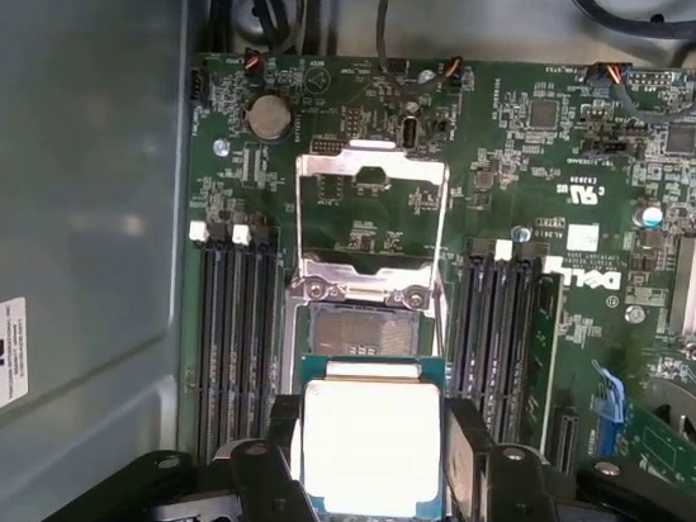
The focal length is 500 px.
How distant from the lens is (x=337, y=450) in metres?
0.150

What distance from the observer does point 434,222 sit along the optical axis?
0.758ft

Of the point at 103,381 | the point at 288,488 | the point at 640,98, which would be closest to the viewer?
the point at 288,488

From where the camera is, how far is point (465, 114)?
0.226 m

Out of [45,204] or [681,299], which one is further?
[681,299]

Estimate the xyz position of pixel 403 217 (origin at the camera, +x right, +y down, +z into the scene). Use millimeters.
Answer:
(26, -20, 232)

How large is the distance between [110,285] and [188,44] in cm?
12.0

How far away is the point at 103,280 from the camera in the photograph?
181 mm

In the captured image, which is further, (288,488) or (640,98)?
(640,98)

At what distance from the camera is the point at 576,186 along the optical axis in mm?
223

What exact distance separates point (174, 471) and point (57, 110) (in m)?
0.108

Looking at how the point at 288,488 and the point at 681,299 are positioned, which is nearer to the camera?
the point at 288,488

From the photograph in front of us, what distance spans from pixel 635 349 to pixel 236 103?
0.216m

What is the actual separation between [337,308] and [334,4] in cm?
14.8

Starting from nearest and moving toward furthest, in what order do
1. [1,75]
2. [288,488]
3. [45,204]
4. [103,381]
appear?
[288,488]
[1,75]
[45,204]
[103,381]

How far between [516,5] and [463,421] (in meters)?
0.195

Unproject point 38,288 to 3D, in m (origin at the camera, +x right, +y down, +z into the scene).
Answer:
(-0.093, 0.008, 0.147)

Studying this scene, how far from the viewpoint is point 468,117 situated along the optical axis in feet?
0.740

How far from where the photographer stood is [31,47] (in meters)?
0.127

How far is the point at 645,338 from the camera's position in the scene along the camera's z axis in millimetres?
227

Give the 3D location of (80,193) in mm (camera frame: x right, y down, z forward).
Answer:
(-87, -22, 159)

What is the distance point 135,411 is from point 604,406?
209 mm

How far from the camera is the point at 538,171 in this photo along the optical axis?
0.225 meters
